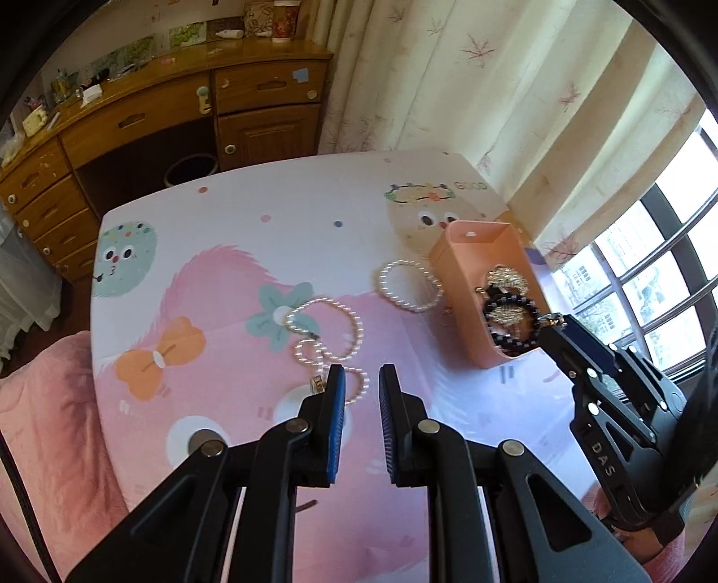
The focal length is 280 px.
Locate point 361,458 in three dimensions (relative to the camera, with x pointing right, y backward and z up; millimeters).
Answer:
(3, -222, -139)

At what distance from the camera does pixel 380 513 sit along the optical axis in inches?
7.89

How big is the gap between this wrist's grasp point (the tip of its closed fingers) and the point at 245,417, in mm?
147

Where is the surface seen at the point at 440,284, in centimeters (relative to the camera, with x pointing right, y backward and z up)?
(9.8, -31.7, 2.4)

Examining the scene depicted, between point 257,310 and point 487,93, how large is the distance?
1.724 ft

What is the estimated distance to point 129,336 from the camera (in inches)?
8.49

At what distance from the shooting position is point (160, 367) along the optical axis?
0.702ft

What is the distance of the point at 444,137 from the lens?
0.456 metres

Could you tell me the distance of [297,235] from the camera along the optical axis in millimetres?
310

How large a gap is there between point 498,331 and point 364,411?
189 mm

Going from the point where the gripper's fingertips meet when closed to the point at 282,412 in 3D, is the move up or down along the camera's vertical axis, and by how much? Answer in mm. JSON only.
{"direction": "down", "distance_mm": 61}

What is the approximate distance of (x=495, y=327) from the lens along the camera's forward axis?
1.003 feet

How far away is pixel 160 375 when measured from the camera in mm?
211

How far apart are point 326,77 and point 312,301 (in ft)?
2.469

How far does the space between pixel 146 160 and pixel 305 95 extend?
0.525 metres

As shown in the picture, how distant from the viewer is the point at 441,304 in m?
0.310

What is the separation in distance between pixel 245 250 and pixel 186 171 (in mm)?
971

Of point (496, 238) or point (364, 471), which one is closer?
point (364, 471)

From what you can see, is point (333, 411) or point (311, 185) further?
point (311, 185)

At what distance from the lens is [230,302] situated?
0.850ft

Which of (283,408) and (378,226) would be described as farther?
(378,226)

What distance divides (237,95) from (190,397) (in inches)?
30.38

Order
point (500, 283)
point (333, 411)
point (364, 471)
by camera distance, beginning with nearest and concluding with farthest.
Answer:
point (333, 411), point (364, 471), point (500, 283)

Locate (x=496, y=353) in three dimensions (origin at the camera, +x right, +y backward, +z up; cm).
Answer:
(13.9, -24.7, -4.8)

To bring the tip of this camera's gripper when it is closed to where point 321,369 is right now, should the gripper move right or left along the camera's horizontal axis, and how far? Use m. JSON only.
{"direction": "left", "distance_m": 0.034}

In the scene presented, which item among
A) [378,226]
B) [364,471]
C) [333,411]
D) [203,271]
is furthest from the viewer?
[378,226]

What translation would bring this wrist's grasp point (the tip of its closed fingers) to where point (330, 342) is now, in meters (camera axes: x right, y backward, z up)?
(-0.026, -0.134, -0.002)
